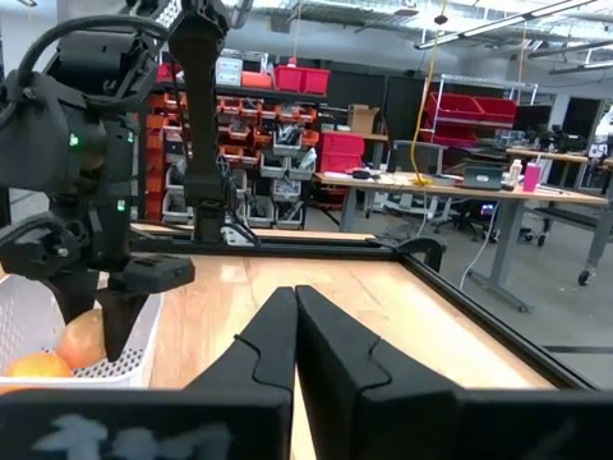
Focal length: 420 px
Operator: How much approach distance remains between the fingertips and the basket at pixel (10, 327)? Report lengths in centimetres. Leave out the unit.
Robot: 23.0
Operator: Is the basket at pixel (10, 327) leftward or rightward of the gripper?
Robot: left
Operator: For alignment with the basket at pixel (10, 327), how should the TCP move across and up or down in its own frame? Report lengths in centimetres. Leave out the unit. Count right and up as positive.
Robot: -23.5, -16.2
